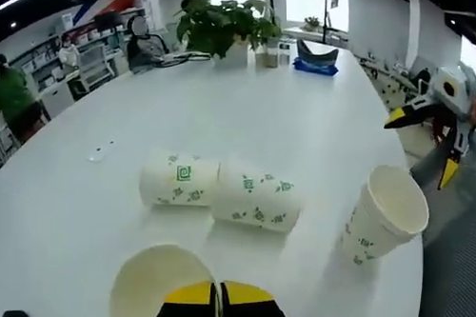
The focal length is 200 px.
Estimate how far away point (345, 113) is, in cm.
38.6
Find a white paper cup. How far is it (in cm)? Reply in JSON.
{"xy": [251, 197], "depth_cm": 18.6}
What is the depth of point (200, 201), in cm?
22.4
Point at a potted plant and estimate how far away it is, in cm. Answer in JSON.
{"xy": [308, 28], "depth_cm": 262.6}
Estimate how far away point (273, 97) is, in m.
0.452
